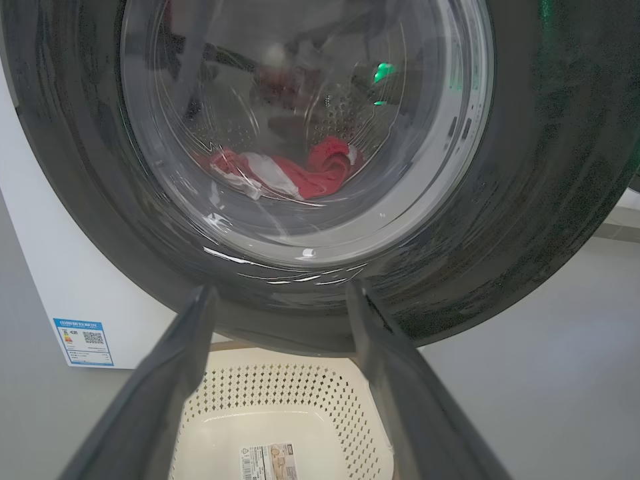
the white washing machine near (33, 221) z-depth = 0.316 m
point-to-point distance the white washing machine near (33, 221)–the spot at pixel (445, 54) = 0.453 m
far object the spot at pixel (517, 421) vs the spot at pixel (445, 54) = the spot at pixel (517, 421)
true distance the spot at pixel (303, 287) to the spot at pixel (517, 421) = 0.505 m
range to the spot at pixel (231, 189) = 0.405 m
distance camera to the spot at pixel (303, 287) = 0.381 m
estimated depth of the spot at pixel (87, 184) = 0.280 m
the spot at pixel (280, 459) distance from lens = 0.450 m
